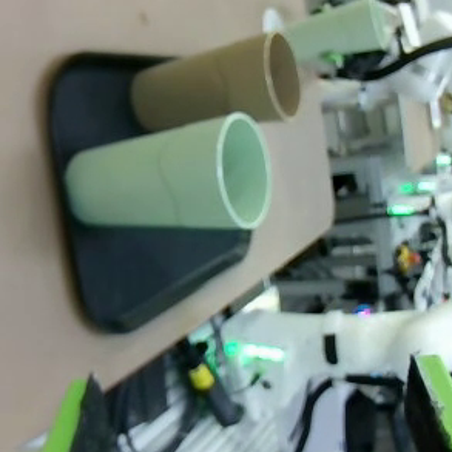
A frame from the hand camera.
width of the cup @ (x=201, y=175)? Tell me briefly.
Probably around 7.2 centimetres.
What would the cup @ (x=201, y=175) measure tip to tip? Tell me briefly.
It measures roughly 17.0 centimetres.
